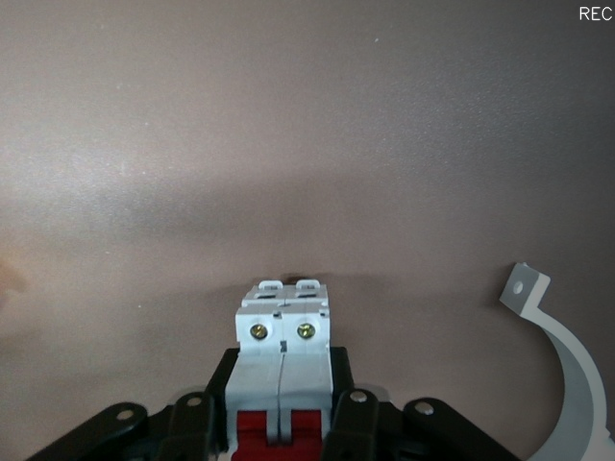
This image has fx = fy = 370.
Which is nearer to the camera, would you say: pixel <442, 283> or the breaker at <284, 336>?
The breaker at <284, 336>.
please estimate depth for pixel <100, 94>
17.7 cm.
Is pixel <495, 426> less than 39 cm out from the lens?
Yes.
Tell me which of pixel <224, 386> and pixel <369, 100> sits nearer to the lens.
Pixel <224, 386>.
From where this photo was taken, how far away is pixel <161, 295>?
19.3 cm.
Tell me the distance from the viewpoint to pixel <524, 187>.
17.2 cm.
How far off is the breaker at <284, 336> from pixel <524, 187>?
12.9 cm.
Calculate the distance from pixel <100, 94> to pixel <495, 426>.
26.1 cm.
